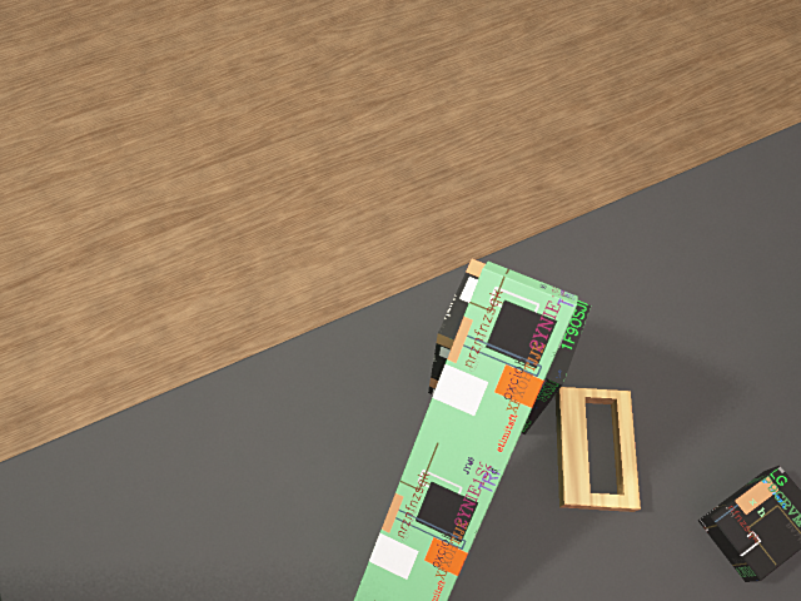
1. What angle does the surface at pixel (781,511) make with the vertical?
90°.
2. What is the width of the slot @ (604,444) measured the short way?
0.020 m.
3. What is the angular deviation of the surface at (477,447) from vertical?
50°.
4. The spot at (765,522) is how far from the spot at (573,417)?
0.121 m.
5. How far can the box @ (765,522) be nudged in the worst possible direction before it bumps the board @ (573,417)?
0.038 m.
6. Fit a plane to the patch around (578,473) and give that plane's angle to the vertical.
90°.
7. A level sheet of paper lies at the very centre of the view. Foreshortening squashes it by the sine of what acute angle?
65°.
